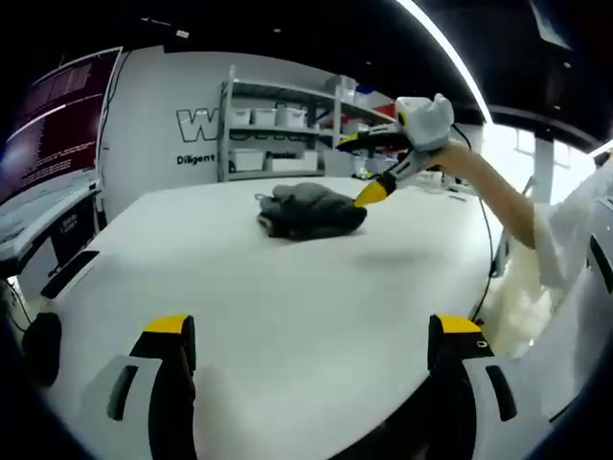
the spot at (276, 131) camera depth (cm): 275.4
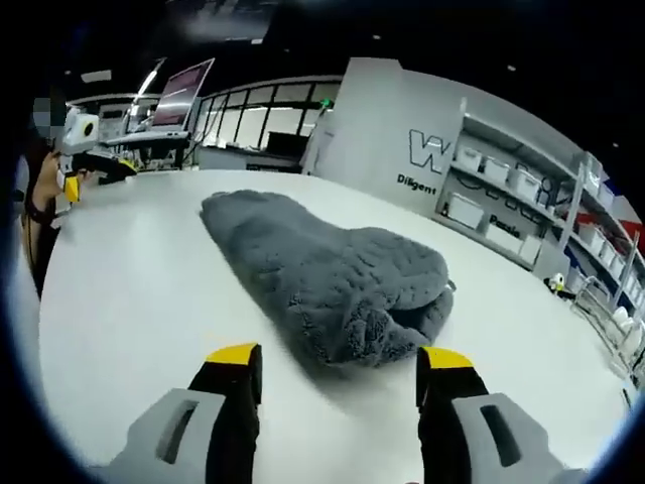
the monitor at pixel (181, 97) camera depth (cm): 40.4
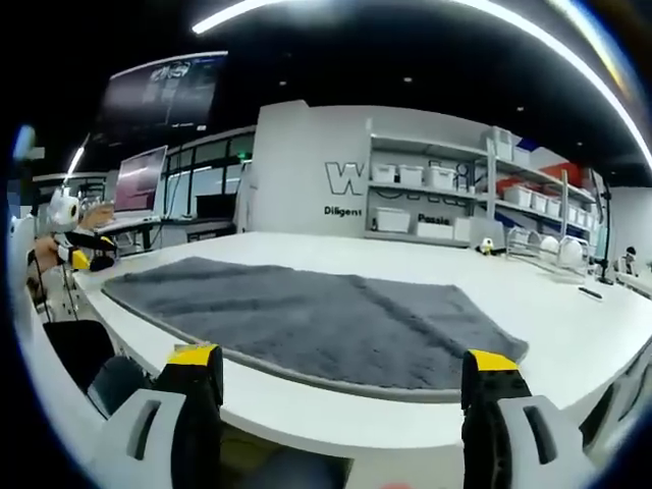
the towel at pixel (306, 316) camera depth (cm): 29.3
